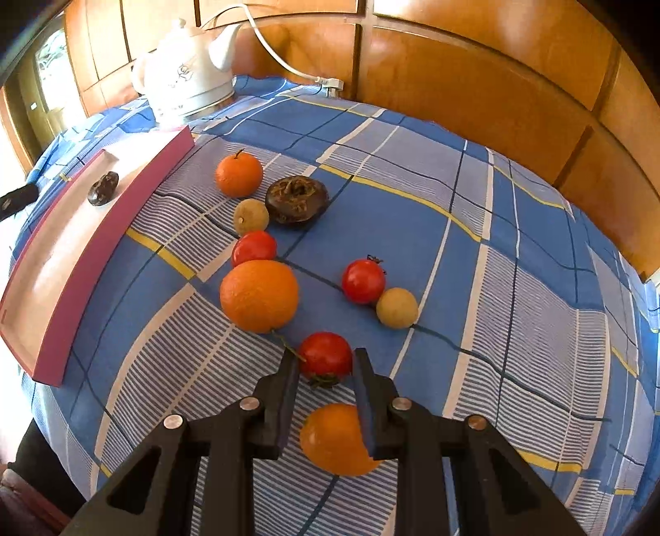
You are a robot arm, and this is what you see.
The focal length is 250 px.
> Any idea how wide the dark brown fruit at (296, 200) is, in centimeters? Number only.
4.7
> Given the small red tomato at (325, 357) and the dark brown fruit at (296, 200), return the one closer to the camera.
small red tomato
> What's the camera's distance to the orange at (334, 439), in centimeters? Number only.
9.1
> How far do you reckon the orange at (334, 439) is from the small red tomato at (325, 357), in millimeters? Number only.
40
